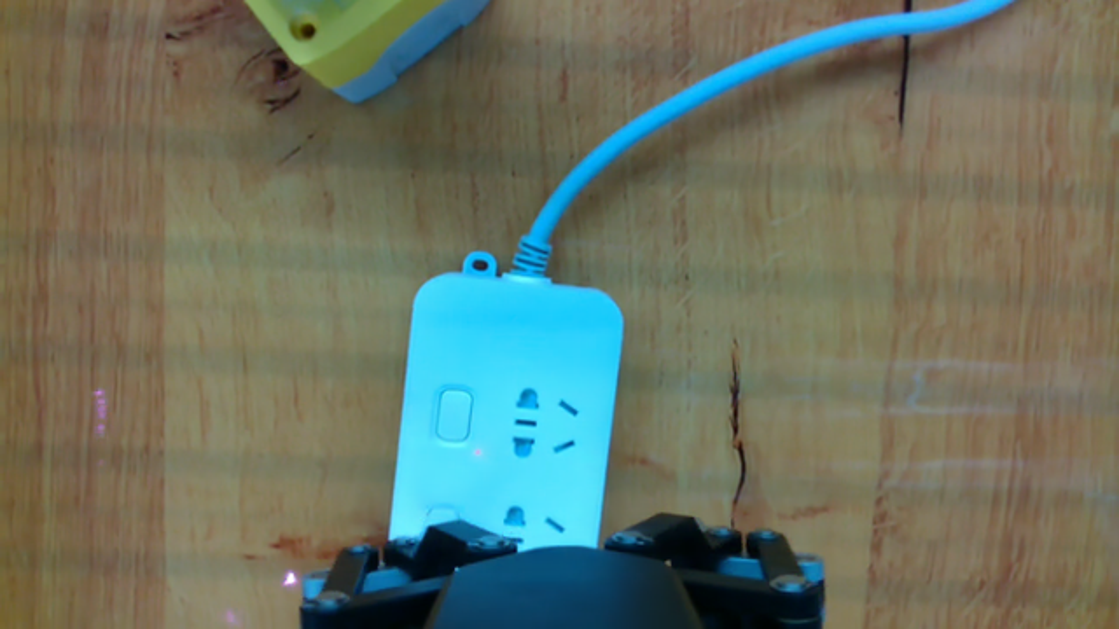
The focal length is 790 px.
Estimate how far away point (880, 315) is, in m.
0.31
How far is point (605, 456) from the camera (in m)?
0.28
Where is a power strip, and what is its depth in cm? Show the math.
Position in the image: (514, 346)
Edge pixels: (404, 392), (613, 414)
Apparent size = sqrt((613 - 404)**2 + (414 - 392)**2) = 210 px
True size ~ 7.3 cm
Depth = focal length * true size / apparent size = 790 * 7.3 / 210 = 27.5 cm
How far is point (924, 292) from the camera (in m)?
0.31
